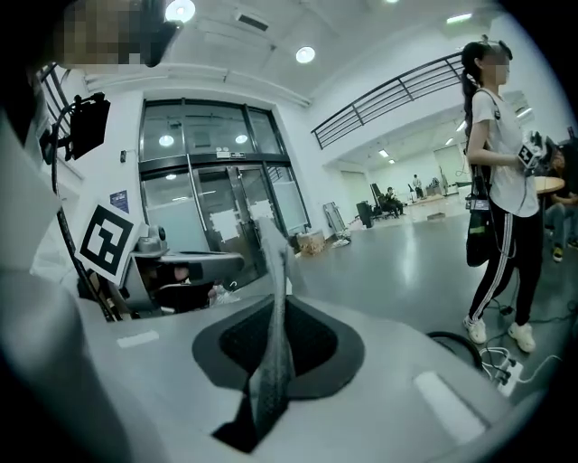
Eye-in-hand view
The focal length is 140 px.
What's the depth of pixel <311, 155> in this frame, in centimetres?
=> 386.0
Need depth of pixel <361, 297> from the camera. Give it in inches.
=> 49.9
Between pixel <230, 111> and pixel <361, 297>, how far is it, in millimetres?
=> 4736
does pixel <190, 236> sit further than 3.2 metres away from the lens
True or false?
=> false
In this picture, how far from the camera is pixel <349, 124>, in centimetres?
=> 316.8
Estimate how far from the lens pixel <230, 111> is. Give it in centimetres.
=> 282.8
